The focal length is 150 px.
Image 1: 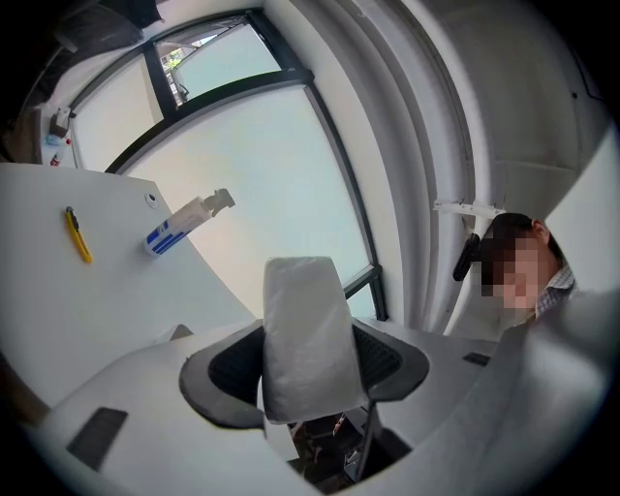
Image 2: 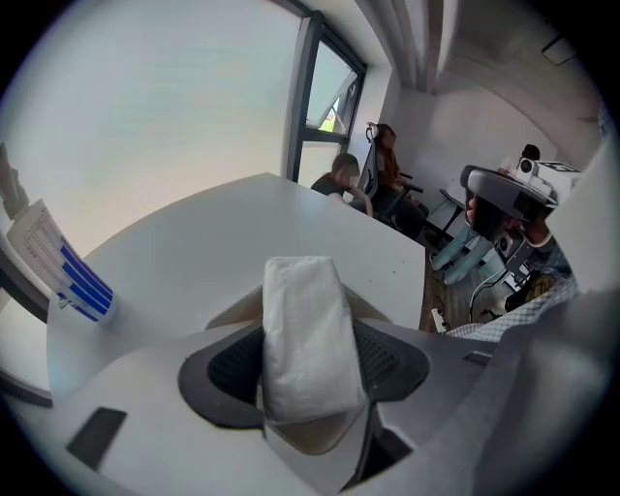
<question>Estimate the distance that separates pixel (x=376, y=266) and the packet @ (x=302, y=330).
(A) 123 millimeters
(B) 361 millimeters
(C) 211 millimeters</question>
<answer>C</answer>
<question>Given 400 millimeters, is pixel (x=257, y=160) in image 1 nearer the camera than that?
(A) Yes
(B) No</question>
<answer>B</answer>
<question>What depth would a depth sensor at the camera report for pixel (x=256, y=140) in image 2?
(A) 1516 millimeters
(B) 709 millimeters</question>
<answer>B</answer>
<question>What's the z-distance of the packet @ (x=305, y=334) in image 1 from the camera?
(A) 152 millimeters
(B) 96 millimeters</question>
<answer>B</answer>
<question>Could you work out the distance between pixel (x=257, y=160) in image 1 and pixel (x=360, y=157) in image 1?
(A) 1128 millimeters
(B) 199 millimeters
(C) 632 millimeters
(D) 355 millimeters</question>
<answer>C</answer>
